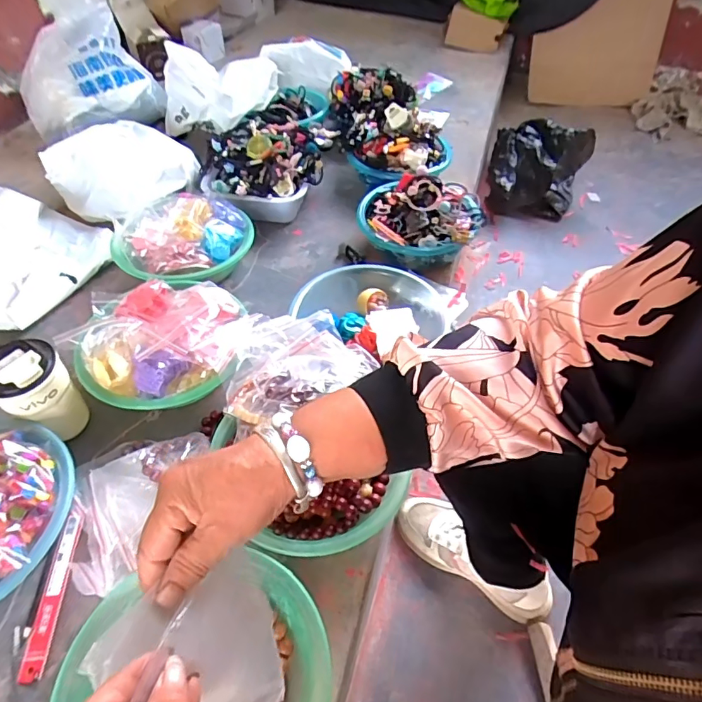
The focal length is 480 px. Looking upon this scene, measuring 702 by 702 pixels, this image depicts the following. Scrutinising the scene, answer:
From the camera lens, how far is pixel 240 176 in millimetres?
980

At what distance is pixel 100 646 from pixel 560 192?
1.524m

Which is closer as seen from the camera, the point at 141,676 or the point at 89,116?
the point at 141,676

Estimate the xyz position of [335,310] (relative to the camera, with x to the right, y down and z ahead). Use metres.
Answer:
(-0.026, -0.066, 0.798)

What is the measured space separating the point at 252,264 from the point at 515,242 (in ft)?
2.428

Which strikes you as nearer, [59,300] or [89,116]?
[59,300]

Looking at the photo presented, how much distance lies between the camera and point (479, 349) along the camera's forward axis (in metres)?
0.334

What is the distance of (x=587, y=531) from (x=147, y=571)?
25.2cm

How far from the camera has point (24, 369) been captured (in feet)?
1.844

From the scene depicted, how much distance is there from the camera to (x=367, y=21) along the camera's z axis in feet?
6.764

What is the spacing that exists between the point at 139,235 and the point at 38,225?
261mm

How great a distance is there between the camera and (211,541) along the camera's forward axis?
0.908 feet

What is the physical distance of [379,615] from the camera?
0.692 metres

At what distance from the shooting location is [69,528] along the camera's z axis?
0.580 meters

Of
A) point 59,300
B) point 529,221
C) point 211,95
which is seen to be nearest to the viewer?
point 59,300

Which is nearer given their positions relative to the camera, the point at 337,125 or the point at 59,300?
the point at 59,300

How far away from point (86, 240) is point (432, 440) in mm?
865

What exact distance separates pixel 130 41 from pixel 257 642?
1.758 metres

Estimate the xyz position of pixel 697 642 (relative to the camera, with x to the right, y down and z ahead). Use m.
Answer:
(0.131, 0.110, 0.182)

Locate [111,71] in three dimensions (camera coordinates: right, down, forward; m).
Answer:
(-0.592, -0.691, 1.193)

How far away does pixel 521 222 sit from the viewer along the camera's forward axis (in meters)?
1.346

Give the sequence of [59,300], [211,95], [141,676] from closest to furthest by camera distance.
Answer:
[141,676] < [59,300] < [211,95]

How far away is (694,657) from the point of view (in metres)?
0.182
